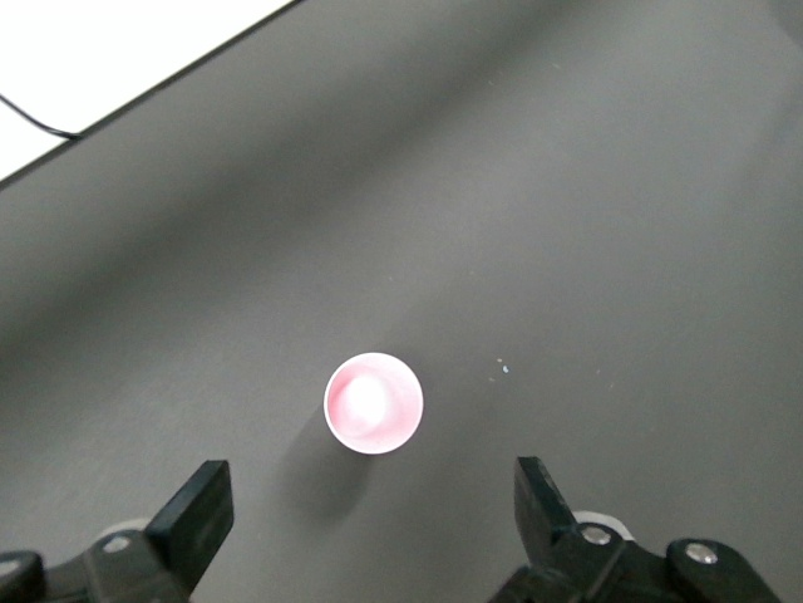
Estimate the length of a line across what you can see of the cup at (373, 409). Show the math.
True size ~ 7.6 cm
Opposite edges: (373, 353), (373, 454)
Size in pixels = 454 - 353 = 101 px
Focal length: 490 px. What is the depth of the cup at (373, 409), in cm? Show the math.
Distance from the camera = focal length * true size / size in pixels = 490 * 7.6 / 101 = 36.9 cm
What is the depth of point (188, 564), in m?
0.121
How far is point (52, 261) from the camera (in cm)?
40.5
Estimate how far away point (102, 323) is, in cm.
40.4
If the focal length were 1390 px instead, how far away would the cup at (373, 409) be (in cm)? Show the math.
Distance from the camera = focal length * true size / size in pixels = 1390 * 7.6 / 101 = 104.6 cm
